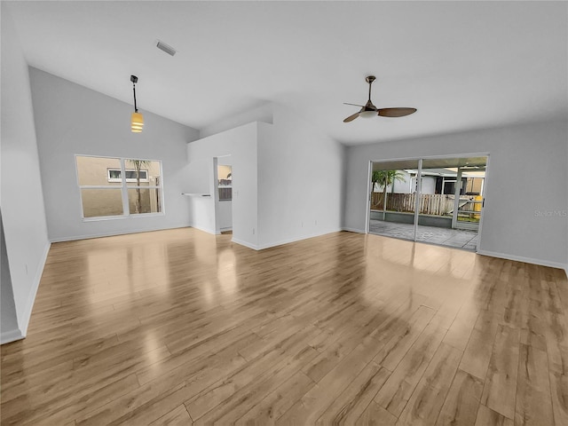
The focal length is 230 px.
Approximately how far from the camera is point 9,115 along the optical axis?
8.02ft

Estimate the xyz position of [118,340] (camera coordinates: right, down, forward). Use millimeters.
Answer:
(-1434, 1103, 2025)

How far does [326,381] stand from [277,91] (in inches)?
164

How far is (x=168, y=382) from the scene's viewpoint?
5.25 ft

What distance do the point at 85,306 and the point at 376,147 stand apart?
6.44m

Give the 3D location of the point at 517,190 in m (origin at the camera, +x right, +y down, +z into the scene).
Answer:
(4.22, -0.41, 4.22)

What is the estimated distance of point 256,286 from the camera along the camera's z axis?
3121 millimetres

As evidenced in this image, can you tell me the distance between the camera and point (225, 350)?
1.93 metres

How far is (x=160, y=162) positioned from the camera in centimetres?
641

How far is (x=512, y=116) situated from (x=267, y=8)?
14.2ft

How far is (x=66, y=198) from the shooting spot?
16.9 feet

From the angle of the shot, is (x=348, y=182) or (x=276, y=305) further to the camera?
(x=348, y=182)

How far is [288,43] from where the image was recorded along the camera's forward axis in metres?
2.83

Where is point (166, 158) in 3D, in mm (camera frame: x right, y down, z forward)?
(-3234, -1501, 6430)

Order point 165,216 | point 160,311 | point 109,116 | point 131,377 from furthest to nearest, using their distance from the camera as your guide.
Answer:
1. point 165,216
2. point 109,116
3. point 160,311
4. point 131,377

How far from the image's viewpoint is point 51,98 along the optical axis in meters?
4.81

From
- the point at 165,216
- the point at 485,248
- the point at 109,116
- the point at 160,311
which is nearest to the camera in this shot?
the point at 160,311

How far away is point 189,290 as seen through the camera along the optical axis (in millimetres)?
2969

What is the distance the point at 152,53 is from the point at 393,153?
5.32m

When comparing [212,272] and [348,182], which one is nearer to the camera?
[212,272]

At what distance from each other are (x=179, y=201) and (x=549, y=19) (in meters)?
7.36

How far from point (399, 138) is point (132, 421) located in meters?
6.30

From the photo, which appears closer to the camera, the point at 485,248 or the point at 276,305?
the point at 276,305
